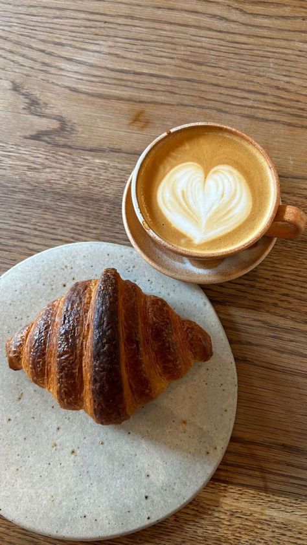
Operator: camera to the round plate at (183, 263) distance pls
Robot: Approximately 0.515 metres
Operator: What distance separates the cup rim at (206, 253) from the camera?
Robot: Approximately 0.482 metres
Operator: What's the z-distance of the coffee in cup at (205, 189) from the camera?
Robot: Approximately 0.499 metres
